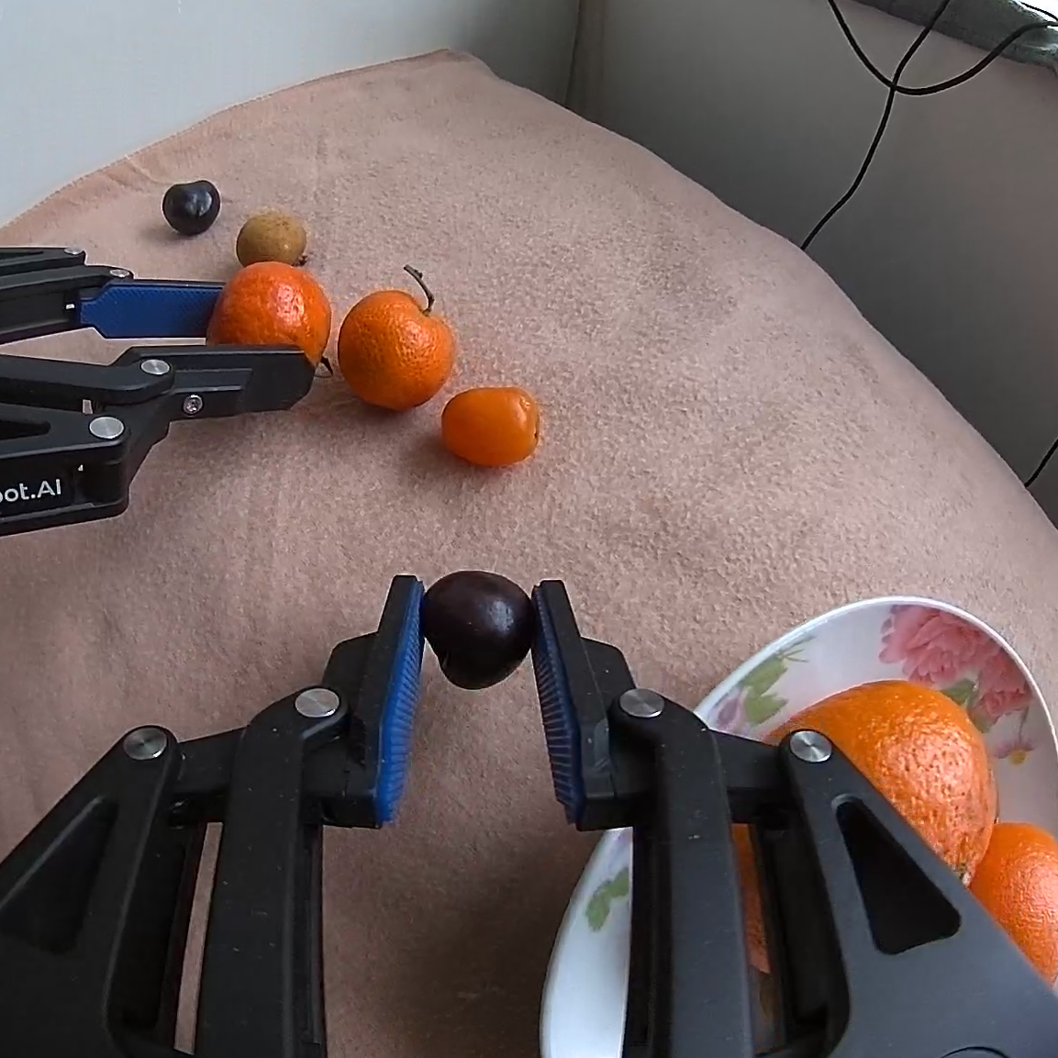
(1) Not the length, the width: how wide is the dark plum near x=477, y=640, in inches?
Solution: 0.9
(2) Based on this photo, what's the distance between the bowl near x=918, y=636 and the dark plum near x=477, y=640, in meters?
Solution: 0.124
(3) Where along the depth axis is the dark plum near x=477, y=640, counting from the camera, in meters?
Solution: 0.109
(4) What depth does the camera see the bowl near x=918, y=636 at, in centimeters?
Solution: 11.4
